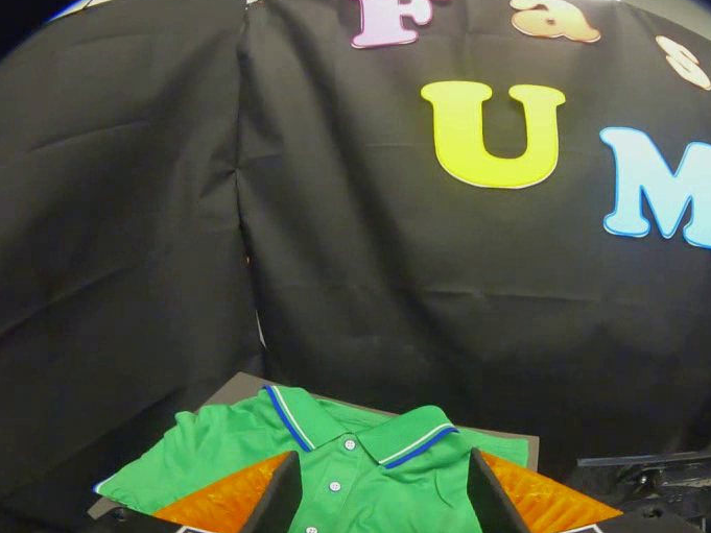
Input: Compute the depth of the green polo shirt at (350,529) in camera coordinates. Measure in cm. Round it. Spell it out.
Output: seventeen centimetres
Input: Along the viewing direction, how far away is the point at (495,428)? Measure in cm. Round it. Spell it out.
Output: eighty-two centimetres
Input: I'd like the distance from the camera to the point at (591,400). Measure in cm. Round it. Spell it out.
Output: sixty-eight centimetres
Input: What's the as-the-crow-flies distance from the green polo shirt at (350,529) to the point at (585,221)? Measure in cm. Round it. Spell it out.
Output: seventy-eight centimetres
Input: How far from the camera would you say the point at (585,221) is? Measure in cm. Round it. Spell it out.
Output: sixty-four centimetres
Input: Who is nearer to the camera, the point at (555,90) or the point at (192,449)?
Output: the point at (192,449)
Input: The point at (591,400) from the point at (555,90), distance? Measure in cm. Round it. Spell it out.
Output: ninety-one centimetres
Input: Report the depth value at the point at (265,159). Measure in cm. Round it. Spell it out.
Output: seventy-nine centimetres
